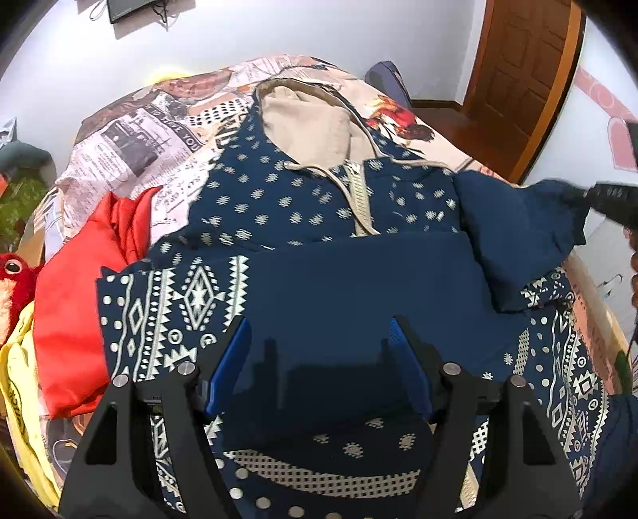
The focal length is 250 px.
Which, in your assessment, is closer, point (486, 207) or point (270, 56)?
point (486, 207)

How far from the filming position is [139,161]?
0.319 metres

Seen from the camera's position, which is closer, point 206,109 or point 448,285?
point 448,285

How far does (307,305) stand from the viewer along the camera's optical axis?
0.169 m

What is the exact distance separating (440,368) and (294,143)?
251mm

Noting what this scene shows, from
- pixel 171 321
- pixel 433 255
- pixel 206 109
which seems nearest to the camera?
pixel 171 321

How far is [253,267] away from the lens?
181 mm

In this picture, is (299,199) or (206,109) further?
(206,109)

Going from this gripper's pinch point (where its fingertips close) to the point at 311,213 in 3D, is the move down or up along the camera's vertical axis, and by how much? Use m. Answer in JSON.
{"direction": "up", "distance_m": 0.073}

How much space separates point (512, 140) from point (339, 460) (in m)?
2.041

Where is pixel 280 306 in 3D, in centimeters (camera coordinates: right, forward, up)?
(-2.8, 16.8, -3.4)

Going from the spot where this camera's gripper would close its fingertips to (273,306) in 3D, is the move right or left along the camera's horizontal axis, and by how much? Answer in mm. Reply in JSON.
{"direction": "left", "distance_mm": 32}

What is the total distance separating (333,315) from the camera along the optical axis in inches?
6.53

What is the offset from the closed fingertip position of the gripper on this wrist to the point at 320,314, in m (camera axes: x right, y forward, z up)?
(0.001, 0.036, -0.005)

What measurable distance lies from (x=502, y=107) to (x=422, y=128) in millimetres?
1630

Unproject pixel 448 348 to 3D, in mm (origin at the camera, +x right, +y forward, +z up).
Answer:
(94, 152, -66)

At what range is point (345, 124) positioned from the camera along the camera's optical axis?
0.811ft

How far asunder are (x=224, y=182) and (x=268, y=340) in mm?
154

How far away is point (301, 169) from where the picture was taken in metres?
0.230

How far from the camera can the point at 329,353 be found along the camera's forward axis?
151mm

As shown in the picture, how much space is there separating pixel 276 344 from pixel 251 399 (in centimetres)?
4.2

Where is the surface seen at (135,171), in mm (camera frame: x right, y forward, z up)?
(-323, 318, 150)

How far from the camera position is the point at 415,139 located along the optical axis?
0.382 metres

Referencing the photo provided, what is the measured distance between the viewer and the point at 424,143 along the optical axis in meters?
0.375

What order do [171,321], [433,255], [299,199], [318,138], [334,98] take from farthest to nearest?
[334,98] → [318,138] → [299,199] → [433,255] → [171,321]

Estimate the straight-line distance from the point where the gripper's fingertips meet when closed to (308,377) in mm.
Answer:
43

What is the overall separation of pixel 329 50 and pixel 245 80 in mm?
972
